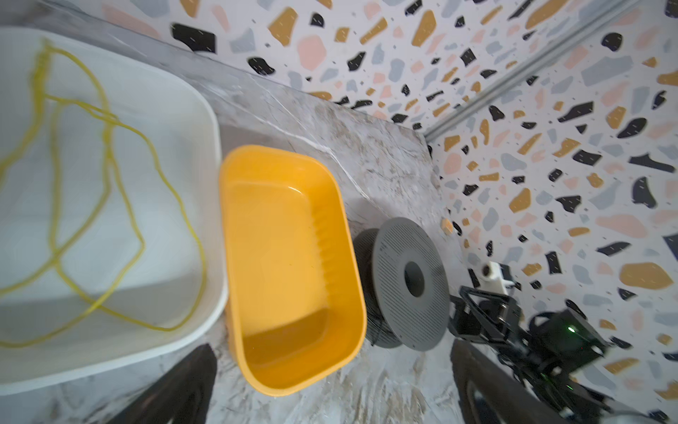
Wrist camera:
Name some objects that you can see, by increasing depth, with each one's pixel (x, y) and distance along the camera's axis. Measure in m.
white plastic bin: [162, 287]; 0.236 m
yellow plastic tray: [296, 312]; 0.314 m
gray plastic spool: [409, 279]; 0.406 m

